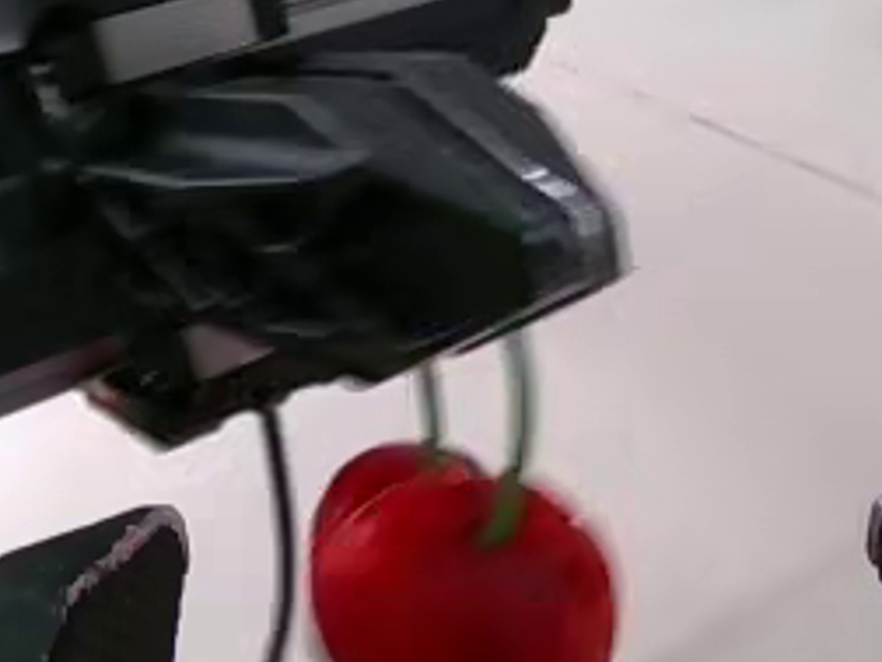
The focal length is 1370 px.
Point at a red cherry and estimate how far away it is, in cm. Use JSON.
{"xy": [467, 642], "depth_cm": 14.6}
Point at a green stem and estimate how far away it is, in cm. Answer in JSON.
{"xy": [505, 520], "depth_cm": 14.8}
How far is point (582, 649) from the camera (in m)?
0.150
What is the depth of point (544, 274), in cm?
10.0
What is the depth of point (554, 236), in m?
0.099
